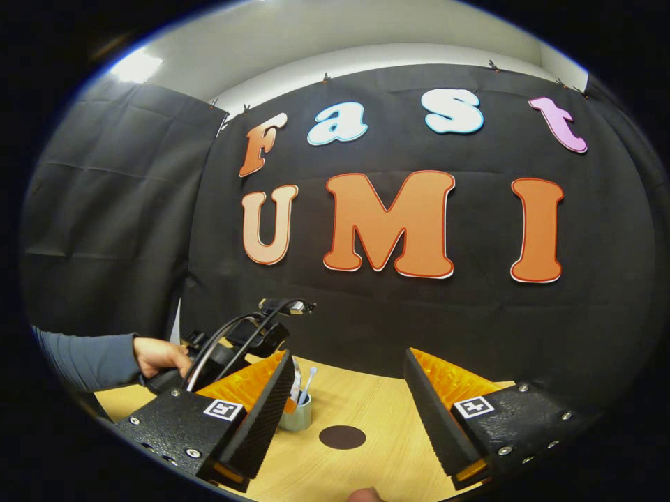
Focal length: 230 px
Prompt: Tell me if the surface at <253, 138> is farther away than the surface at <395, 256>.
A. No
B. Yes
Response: B

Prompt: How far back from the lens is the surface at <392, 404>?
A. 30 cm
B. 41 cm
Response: B

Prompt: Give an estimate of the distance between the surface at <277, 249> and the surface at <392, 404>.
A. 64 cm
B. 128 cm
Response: A

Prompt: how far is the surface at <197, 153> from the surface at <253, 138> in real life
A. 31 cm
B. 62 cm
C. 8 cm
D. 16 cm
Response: A

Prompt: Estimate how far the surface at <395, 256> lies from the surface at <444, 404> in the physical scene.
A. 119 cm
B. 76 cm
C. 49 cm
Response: C

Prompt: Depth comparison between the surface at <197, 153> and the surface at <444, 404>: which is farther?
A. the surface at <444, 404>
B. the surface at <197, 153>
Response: B

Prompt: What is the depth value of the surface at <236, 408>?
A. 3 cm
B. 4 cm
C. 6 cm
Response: C

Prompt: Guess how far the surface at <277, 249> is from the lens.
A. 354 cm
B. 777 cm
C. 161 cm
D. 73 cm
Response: D

